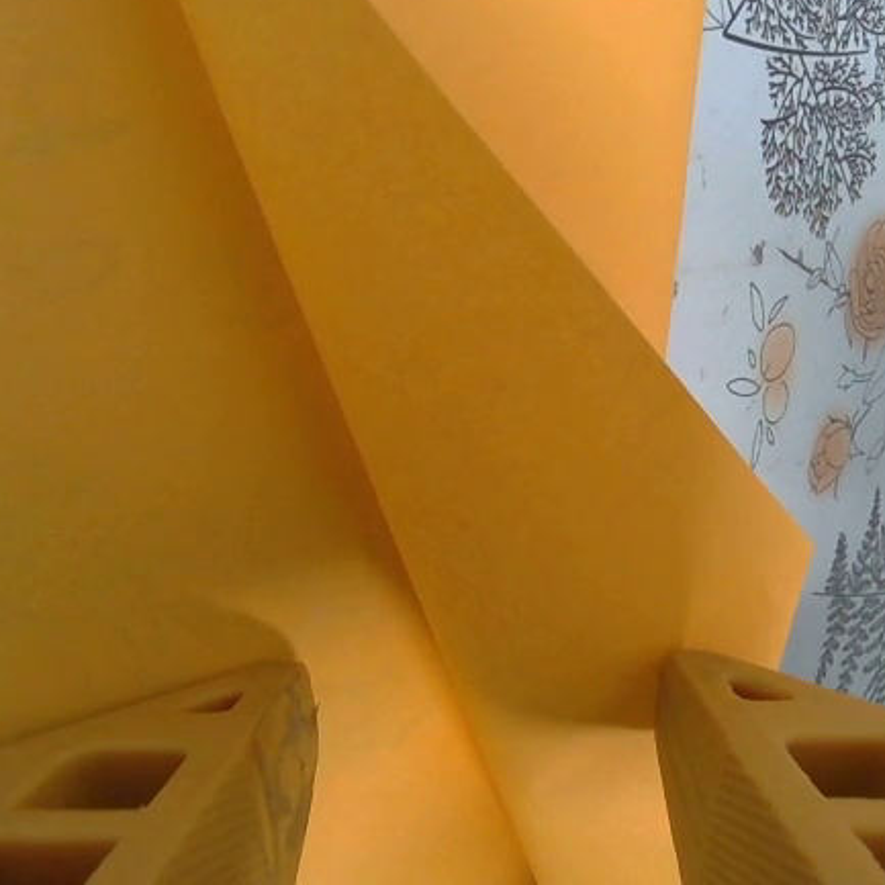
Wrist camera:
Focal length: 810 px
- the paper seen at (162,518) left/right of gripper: left
